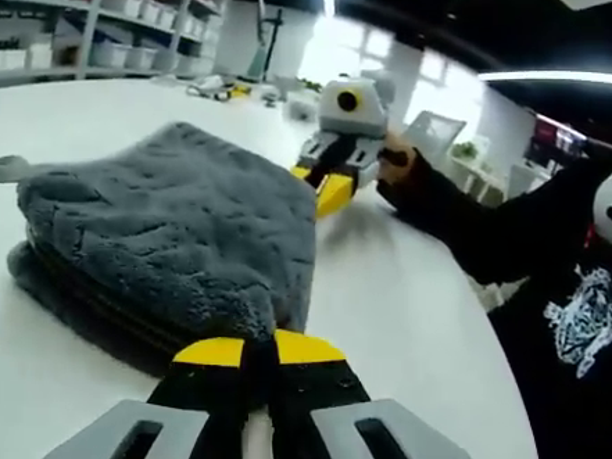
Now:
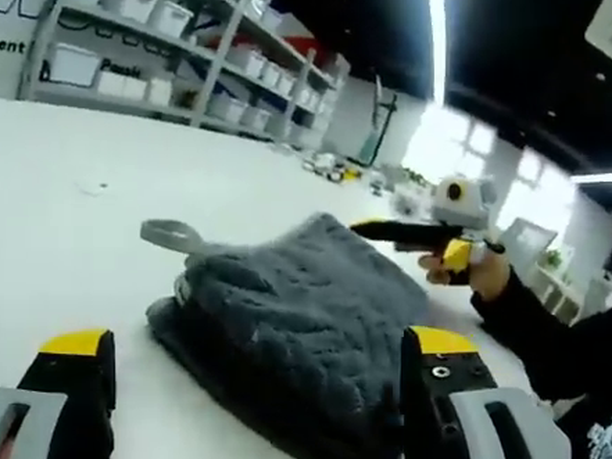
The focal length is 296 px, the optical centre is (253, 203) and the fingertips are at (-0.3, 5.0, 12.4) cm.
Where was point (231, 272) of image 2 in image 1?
[57, 188]
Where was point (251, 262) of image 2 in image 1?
[83, 176]
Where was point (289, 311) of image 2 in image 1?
[119, 216]
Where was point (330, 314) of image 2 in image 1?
[171, 212]
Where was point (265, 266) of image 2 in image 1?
[100, 178]
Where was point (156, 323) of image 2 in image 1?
[13, 269]
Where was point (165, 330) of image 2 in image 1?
[21, 273]
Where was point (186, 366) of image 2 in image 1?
[48, 307]
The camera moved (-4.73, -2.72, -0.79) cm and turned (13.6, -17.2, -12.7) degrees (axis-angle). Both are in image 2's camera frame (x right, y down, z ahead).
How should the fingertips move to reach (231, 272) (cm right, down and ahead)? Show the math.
Match in image 1: (57, 188)
Lens distortion: too large to triangulate
Depth by eye ≈ 14.4 cm
Right of the camera = (x - centre x) × depth / focal length = (231 - 253) × 14.4 / 296 = -1.1 cm
Down from the camera = (y - centre y) × depth / focal length = (272 - 203) × 14.4 / 296 = 3.4 cm
From the fingertips = (right, down, depth) - fingertips = (-1.1, 3.4, 14.4) - (-0.3, 5.0, 12.4) = (-0.8, -1.6, 2.0) cm
Between the fingers? no
